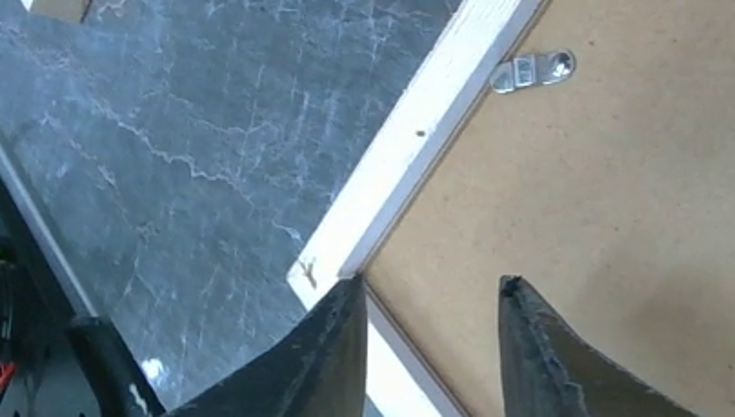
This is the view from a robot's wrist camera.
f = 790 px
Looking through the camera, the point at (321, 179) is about 0.259m away.
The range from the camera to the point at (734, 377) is 0.158m.
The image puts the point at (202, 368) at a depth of 0.296m.
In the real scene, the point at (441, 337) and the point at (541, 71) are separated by 0.074m, point to point.
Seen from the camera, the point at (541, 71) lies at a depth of 0.191m.
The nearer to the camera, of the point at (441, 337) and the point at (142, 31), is the point at (441, 337).
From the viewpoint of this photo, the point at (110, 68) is 0.352m away.
